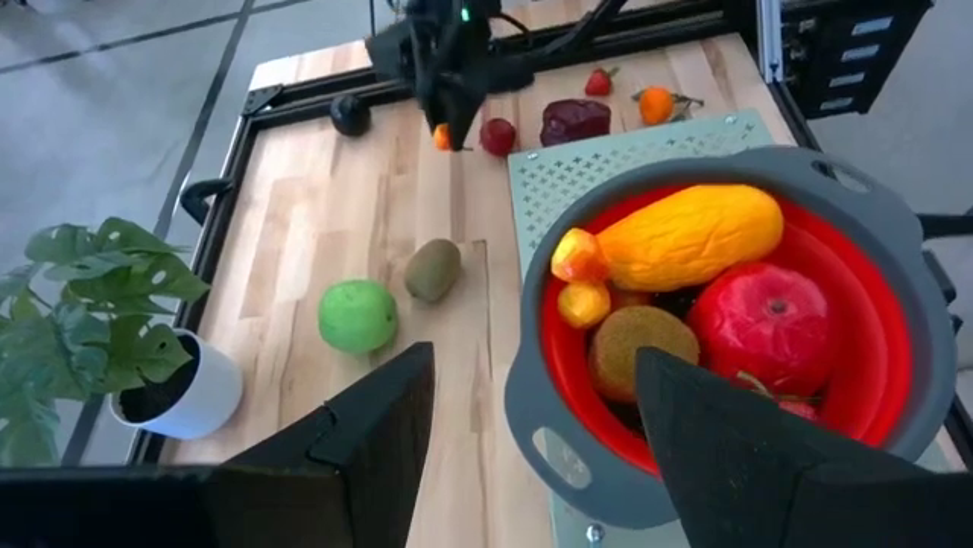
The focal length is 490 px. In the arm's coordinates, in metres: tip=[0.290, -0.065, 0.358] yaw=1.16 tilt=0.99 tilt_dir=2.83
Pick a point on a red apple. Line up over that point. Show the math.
Red apple: pixel (770, 328)
Where the gripper would land: (563, 504)
Offset right in the picture ≈ 0.112 m
Offset up in the picture ≈ 0.077 m
Picture right, in the arm's axes = (cos(yaw), sin(yaw)) = (cos(1.16), sin(1.16)) = (0.399, 0.917)
Picture up, in the arm's axes = (-sin(yaw), cos(yaw)) = (-0.917, 0.399)
Move = offset right * picture right + offset up * picture up = 0.112 * (0.399, 0.917) + 0.077 * (-0.917, 0.399) = (-0.026, 0.133) m
Goal = tip + move = (0.290, -0.065) + (-0.026, 0.133) = (0.264, 0.068) m
Distance to move = sqrt((-0.026)^2 + 0.133^2) = 0.136 m
Already lined up (within 0.02 m)? 0.136 >= 0.02, so no
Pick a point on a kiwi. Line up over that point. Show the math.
Kiwi: pixel (618, 343)
Where the gripper would land: (563, 504)
Offset right in the picture ≈ 0.035 m
Offset up in the picture ≈ 0.076 m
Picture right, in the arm's axes = (cos(yaw), sin(yaw)) = (cos(1.16), sin(1.16)) = (0.399, 0.917)
Picture up, in the arm's axes = (-sin(yaw), cos(yaw)) = (-0.917, 0.399)
Move = offset right * picture right + offset up * picture up = 0.035 * (0.399, 0.917) + 0.076 * (-0.917, 0.399) = (-0.056, 0.062) m
Goal = tip + move = (0.290, -0.065) + (-0.056, 0.062) = (0.234, -0.003) m
Distance to move = sqrt((-0.056)^2 + 0.062^2) = 0.084 m
Already lined up (within 0.02 m)? 0.084 >= 0.02, so no
